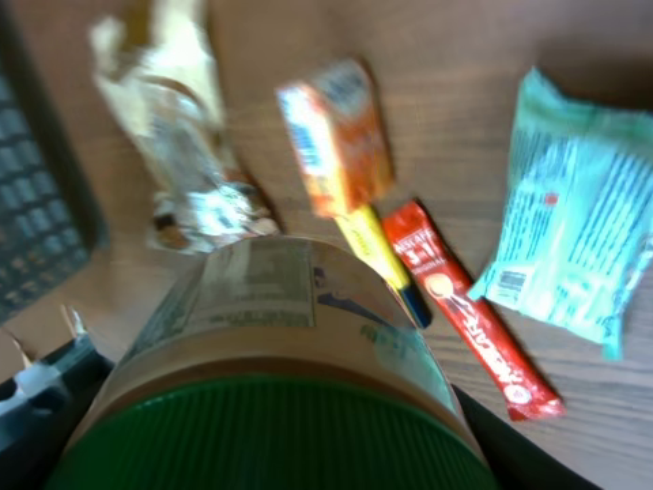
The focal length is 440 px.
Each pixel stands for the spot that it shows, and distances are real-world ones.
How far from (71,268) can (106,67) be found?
0.935 feet

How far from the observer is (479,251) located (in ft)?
0.879

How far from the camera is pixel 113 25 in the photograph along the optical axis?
1.164 ft

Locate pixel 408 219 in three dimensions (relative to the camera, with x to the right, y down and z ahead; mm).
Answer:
(50, -16, 279)

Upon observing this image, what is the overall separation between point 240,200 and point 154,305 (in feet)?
1.038

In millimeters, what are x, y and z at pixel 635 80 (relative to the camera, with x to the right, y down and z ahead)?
(125, -67, 192)

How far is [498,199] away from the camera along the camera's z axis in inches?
9.70

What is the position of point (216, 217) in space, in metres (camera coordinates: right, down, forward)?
(-0.089, -0.023, 0.350)

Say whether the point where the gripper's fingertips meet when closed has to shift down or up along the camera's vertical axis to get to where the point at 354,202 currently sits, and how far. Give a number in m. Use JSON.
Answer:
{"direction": "up", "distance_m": 0.058}

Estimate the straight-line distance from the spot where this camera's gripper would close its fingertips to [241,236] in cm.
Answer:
26.7

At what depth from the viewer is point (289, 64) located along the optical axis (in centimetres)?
28.0

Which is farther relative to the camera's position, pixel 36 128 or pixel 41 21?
pixel 36 128

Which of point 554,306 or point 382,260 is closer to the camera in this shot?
point 554,306

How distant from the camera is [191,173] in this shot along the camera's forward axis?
34.6 centimetres

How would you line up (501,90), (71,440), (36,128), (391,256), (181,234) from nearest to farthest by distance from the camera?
(71,440)
(501,90)
(391,256)
(181,234)
(36,128)

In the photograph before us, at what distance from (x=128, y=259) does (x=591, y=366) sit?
51.0 cm

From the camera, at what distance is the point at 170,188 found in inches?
14.73

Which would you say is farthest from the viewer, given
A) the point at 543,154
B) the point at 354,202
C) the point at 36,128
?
the point at 36,128

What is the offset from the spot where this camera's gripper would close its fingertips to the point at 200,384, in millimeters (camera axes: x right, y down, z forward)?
(-7, -15, -34)

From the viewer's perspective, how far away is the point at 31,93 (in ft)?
1.537

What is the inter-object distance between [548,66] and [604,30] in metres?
0.022

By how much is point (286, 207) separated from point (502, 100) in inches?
6.81

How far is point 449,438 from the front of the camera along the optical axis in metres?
0.066

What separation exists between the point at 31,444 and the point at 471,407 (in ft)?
0.238

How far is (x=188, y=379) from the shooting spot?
6.1 cm

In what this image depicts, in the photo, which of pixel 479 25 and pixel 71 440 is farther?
pixel 479 25

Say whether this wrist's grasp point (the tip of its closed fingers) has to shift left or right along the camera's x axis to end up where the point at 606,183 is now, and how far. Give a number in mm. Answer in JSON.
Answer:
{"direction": "right", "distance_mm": 121}
